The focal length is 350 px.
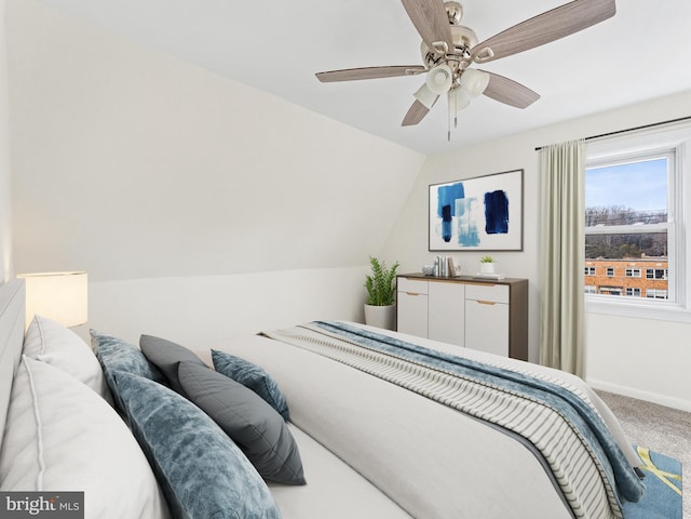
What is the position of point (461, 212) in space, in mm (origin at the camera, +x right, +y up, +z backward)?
(1360, 550, -4117)

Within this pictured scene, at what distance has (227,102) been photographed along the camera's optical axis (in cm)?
257

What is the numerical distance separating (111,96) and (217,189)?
1004mm

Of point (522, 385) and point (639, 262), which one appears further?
point (639, 262)

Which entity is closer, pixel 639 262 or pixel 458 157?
pixel 639 262

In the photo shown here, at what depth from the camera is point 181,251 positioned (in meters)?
3.19

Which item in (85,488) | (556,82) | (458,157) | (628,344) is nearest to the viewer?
(85,488)

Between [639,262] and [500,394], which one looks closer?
[500,394]

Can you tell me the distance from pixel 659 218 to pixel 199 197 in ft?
13.0

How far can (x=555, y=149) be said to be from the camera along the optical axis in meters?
3.36

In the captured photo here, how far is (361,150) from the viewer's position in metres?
3.73

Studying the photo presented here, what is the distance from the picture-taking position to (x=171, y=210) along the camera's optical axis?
2.88 metres

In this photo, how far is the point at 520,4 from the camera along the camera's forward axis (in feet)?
5.75

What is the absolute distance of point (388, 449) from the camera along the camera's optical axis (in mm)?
1078

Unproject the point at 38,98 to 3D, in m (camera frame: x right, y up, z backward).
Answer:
(-1.72, 0.90, -1.97)

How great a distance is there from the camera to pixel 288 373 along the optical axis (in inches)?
62.6

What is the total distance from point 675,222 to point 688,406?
58.7 inches

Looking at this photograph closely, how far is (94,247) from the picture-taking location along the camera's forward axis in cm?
270

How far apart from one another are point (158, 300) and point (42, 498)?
9.77 feet

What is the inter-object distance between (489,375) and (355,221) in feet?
9.87

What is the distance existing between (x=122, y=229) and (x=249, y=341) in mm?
1472

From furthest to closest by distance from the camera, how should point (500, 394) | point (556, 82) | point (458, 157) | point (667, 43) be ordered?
point (458, 157), point (556, 82), point (667, 43), point (500, 394)

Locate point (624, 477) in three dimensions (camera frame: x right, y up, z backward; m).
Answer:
(1.12, -0.87, -1.41)
